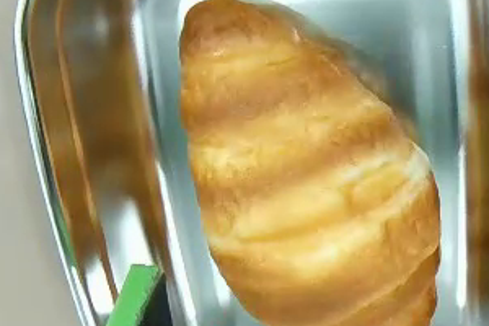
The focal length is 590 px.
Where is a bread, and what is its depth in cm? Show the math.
Pixel: (318, 196)
Endpoints: (205, 223), (430, 172)
Size in pixels = √((430 − 205)² + (223 − 172)²) = 231 px
Real size ≈ 6.2 cm
Depth = focal length × real size / size in pixels = 590 × 6.2 / 231 = 15.8 cm
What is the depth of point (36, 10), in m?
0.128
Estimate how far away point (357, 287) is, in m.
0.148
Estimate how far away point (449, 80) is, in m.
0.181
